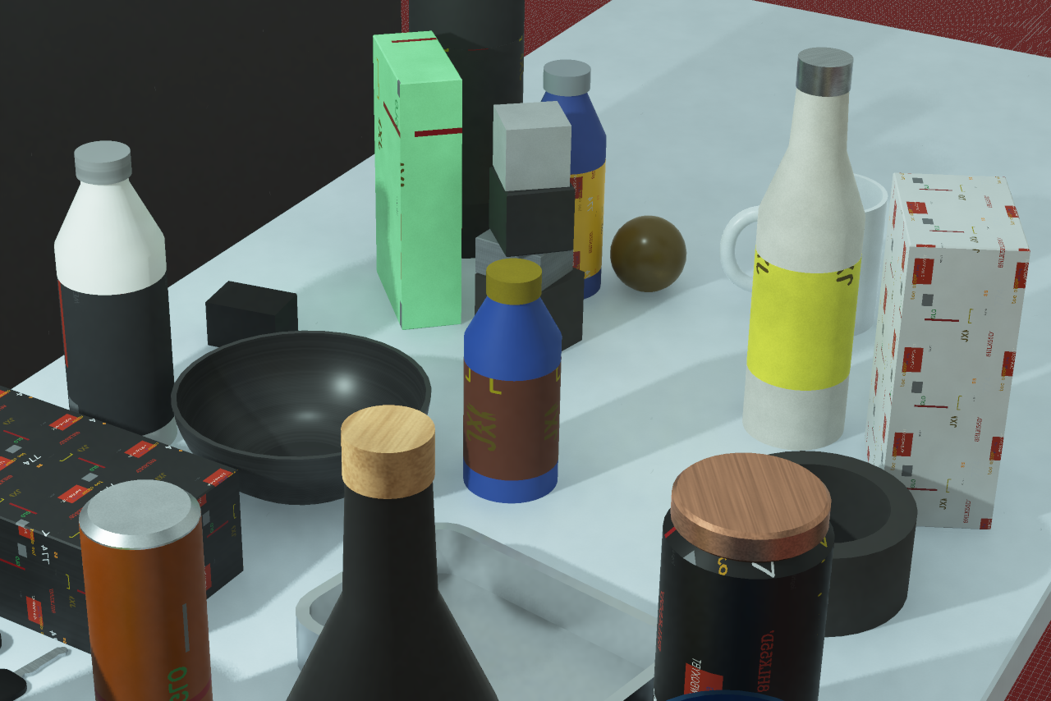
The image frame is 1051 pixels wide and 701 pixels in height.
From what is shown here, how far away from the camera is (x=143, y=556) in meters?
0.945

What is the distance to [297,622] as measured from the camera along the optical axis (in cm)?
107.0

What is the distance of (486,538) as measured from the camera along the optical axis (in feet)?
3.719

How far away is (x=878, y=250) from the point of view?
4.541 feet

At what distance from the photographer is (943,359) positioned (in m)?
1.155

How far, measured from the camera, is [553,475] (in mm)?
1229

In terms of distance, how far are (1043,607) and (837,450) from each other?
0.172 m

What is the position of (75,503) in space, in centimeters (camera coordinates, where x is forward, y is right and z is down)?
(109.4, -22.4, 7.6)

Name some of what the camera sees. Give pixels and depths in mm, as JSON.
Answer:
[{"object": "bowl", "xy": [290, 407], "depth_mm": 1278}, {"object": "cube", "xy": [531, 218], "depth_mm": 1316}]

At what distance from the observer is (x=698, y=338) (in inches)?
54.83

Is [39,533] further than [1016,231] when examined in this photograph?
No

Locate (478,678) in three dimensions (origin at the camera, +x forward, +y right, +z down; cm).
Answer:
(74.4, -1.6, 11.1)

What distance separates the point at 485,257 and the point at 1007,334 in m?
0.347

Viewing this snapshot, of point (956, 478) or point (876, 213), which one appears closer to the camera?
point (956, 478)

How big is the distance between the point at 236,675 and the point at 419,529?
1.313 ft

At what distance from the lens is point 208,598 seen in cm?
113.4

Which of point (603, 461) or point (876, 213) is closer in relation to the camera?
point (603, 461)

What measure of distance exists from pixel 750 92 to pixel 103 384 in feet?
2.338
